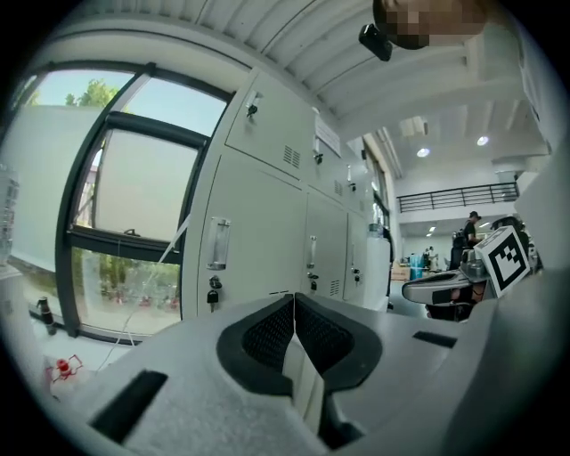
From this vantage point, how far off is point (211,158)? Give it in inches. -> It's about 10.0 in away.
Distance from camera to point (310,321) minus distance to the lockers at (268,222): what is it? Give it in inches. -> I'd say -10.2 in.
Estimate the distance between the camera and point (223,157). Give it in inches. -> It's about 10.6 in away.
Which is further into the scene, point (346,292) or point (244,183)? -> Point (346,292) is further.
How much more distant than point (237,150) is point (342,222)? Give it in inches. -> About 11.7 in.
